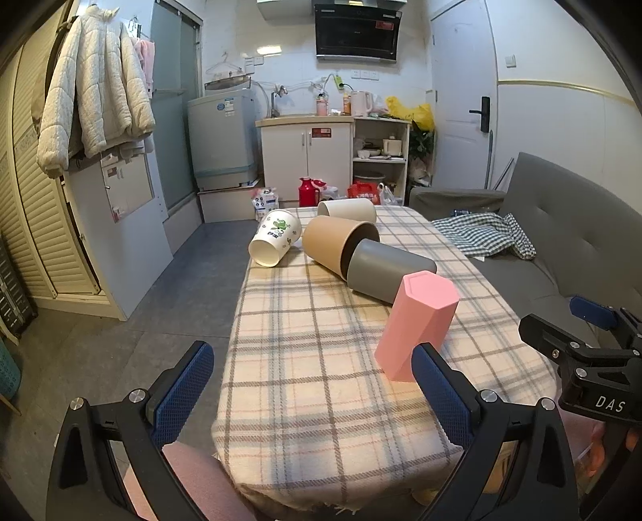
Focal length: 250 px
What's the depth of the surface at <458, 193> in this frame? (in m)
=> The camera sees the surface at <458, 193> at a depth of 0.993m.
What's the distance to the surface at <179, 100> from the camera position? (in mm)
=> The depth of the surface at <179, 100> is 1347mm.
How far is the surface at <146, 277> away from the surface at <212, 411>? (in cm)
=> The actual distance between the surface at <146, 277> and the surface at <212, 411> is close to 91.1cm.
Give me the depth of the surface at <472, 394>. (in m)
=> The surface at <472, 394> appears at a camera distance of 0.064m.
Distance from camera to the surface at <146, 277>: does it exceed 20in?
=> yes
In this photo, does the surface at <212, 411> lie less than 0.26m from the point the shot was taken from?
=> no
